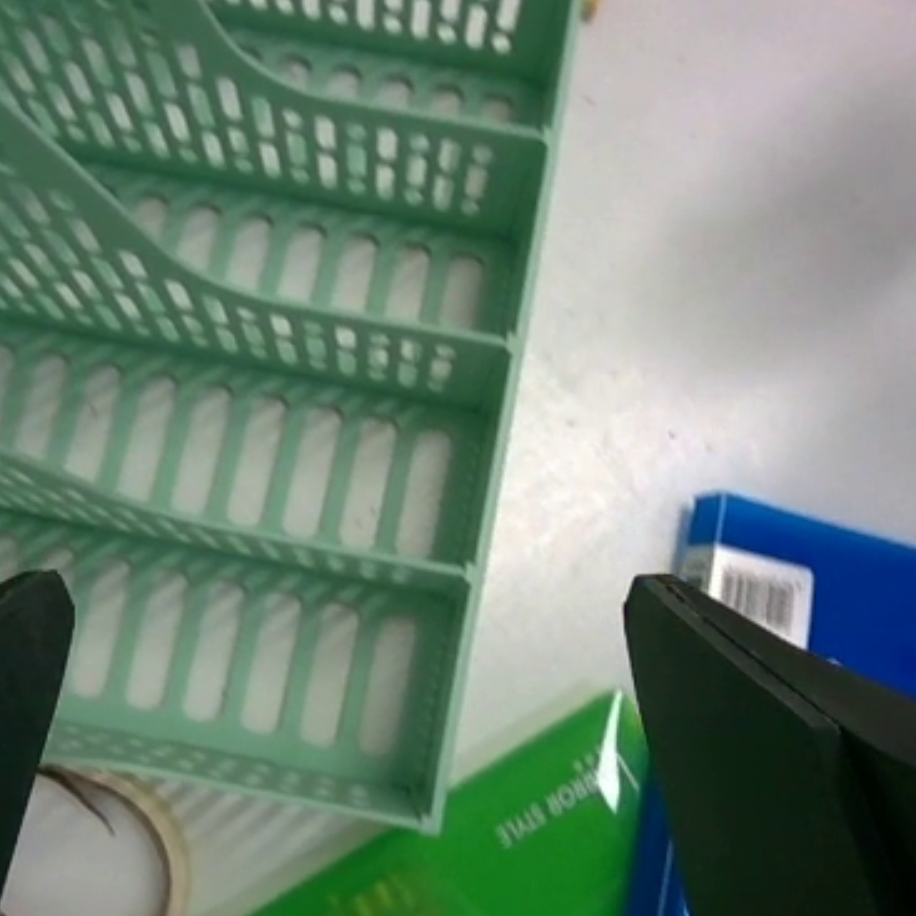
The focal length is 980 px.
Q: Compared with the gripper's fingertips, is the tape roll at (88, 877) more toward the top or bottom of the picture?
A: The tape roll at (88, 877) is nearer the bottom of the picture than the gripper's fingertips.
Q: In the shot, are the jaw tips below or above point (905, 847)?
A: In the shot, the jaw tips are above point (905, 847).
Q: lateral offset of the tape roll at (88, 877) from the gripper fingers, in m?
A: Best guess: 0.108 meters left.
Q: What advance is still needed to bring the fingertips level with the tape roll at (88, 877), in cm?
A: 3.8 centimeters.
